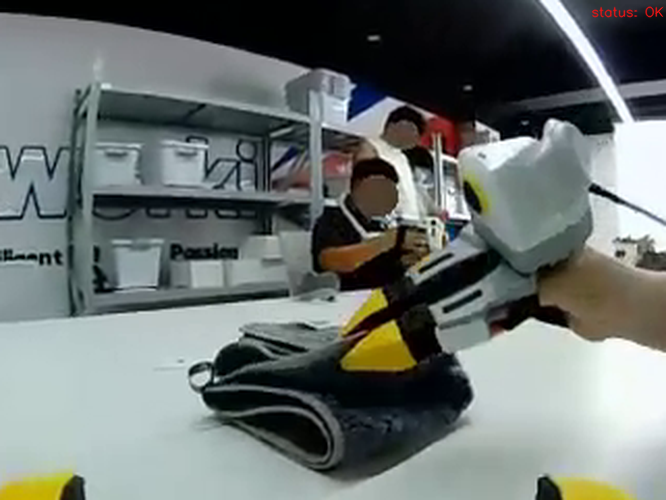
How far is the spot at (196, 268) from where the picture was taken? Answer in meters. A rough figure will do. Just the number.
2.6
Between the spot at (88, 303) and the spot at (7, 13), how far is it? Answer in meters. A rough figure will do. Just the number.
2.2
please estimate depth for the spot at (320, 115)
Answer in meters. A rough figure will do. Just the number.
3.2
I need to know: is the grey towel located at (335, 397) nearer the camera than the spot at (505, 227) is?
Nope
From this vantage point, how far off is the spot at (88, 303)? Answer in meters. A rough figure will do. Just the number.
2.0
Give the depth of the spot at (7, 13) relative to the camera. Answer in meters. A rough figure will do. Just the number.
2.1
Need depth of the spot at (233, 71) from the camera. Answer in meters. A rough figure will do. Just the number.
3.5
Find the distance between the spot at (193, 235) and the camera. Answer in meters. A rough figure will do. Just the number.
3.2
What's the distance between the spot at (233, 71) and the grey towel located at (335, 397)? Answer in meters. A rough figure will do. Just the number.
3.7
